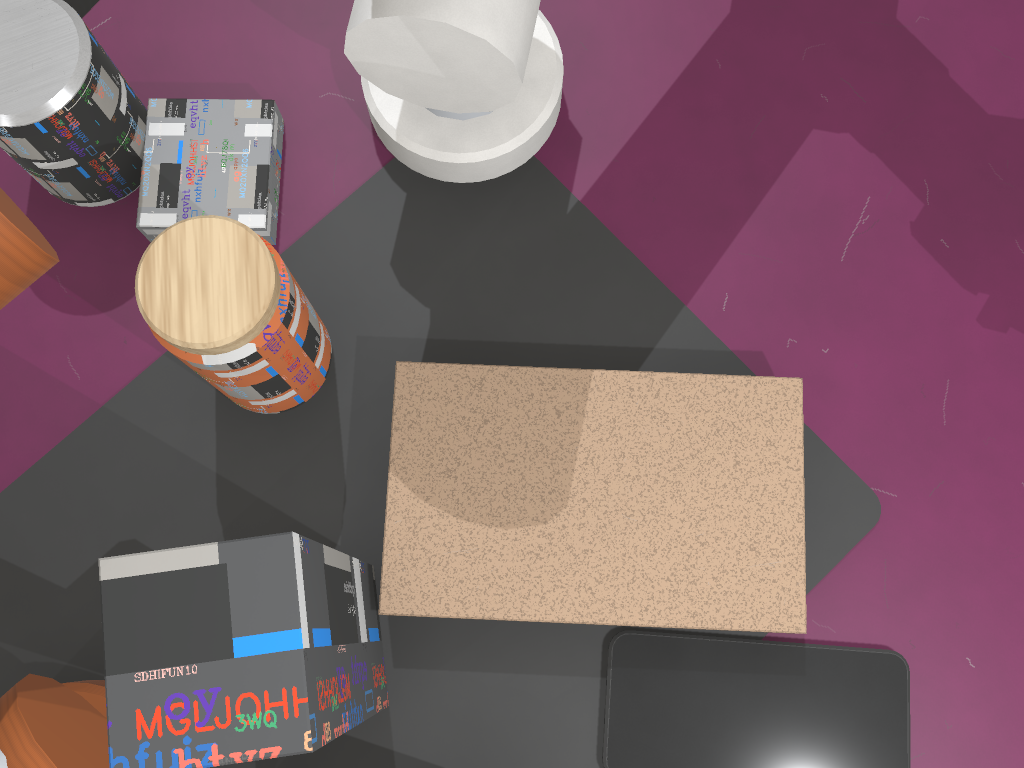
<question>Estimate the real-world distance between the spot at pixel [504, 189] and the spot at pixel [202, 318].</question>
<answer>22.2 cm</answer>
<question>Tell me the distance from the camera to the jar @ [233, 313].</question>
<answer>46.2 cm</answer>
<question>How far is the jar @ [233, 313] to the box @ [211, 163]?</question>
<answer>17.1 cm</answer>
<question>Is the spot at pixel [263, 765] at a shallower depth than the spot at pixel [202, 318]? (Y/N)</question>
<answer>N</answer>
<question>Please tell me the depth of the box @ [211, 163] as seen from the camera.</question>
<answer>59.8 cm</answer>
<question>What is the true 3D distance from the spot at pixel [18, 594] to the spot at pixel [642, 555]?</question>
<answer>33.0 cm</answer>
